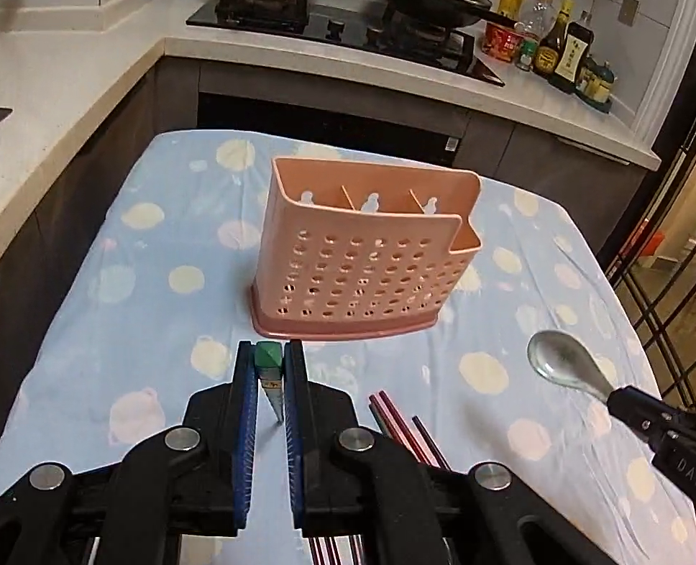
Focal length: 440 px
The distance of the spot at pixel column 219, row 337 from the stove @ column 341, row 24 is about 80.6 cm.
The estimated distance from the green chopstick @ column 269, row 372 to the pink perforated utensil holder @ column 362, row 261 is 21.4 cm.
The depth of the pink perforated utensil holder @ column 362, row 261 is 33.0 cm.
The camera sees the stove @ column 341, row 24 at a depth of 86.7 cm.
Compared with the green chopstick @ column 269, row 372, the spot at pixel column 193, row 366 is farther from the lens by 21.1 cm.
The estimated depth of the spot at pixel column 219, row 337 from the camera is 36.2 cm.
Of the spot at pixel column 426, row 140 and the spot at pixel column 453, row 336, the one in front from the camera's view is the spot at pixel column 453, row 336.
In camera coordinates, the spot at pixel column 126, row 297 has a depth of 35.8 cm.
